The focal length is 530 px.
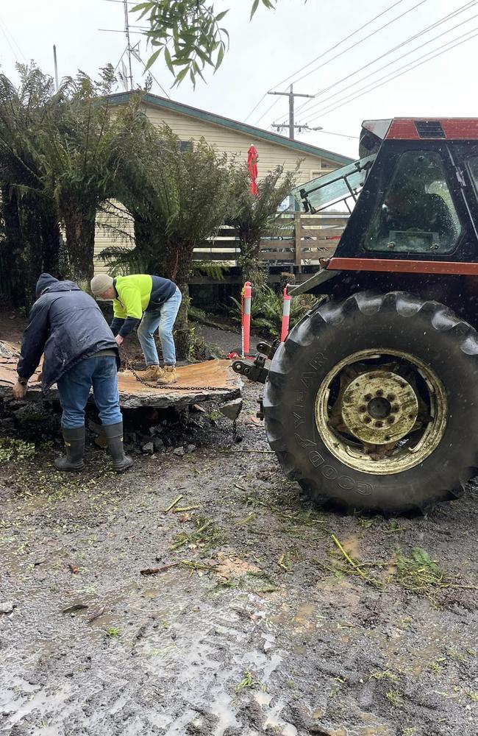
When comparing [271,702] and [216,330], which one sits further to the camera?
[216,330]

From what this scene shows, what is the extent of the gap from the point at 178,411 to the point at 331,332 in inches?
101

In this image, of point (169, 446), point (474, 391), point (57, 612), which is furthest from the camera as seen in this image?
point (169, 446)

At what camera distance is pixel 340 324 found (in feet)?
10.5

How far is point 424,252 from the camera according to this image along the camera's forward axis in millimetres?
3307

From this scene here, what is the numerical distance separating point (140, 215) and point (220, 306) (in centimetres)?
382

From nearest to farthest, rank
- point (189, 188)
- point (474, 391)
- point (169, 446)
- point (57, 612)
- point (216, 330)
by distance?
point (57, 612) < point (474, 391) < point (169, 446) < point (189, 188) < point (216, 330)

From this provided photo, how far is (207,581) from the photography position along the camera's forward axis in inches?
110

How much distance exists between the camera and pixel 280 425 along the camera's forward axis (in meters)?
3.34

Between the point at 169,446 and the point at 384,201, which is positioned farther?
the point at 169,446

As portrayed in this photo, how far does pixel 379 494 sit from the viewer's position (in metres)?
3.29

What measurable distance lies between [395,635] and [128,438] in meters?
3.14

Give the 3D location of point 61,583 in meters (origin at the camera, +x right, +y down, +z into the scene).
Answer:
(-0.96, 1.16, 2.83)

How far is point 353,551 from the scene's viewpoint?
3.05 meters

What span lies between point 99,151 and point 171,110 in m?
8.27

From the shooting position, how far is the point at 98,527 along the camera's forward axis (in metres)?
3.45

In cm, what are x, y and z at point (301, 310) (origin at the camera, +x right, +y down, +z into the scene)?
(120, -112, 1019)

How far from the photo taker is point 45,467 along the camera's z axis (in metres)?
4.34

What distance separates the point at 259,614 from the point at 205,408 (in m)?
3.05

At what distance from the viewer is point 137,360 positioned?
766 cm

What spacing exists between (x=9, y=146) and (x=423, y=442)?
264 inches

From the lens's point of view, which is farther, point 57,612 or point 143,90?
point 143,90

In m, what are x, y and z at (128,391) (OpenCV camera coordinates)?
(-1.02, 0.21, 4.84)
